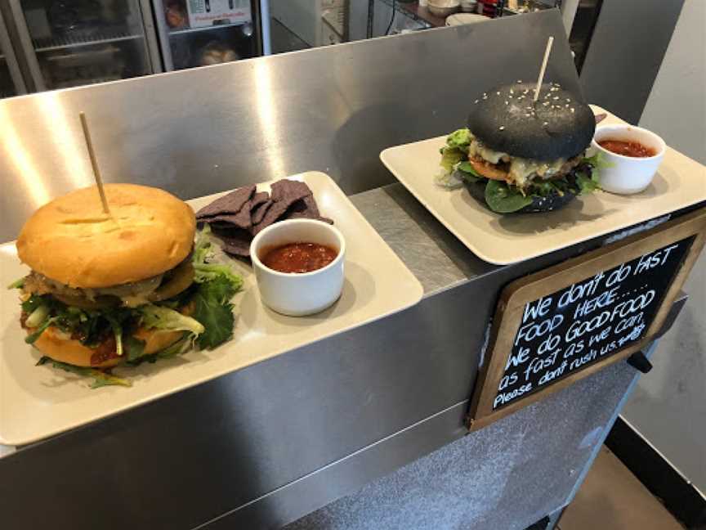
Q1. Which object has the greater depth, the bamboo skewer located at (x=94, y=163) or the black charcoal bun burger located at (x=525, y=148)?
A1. The black charcoal bun burger

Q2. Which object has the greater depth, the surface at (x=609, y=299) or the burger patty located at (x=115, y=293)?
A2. The surface at (x=609, y=299)

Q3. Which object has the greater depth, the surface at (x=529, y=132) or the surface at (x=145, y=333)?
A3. The surface at (x=529, y=132)

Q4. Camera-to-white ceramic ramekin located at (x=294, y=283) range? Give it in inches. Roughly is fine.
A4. 22 inches

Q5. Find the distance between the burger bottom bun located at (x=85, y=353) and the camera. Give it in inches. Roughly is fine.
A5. 21 inches

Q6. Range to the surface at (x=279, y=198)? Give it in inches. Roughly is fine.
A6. 26 inches

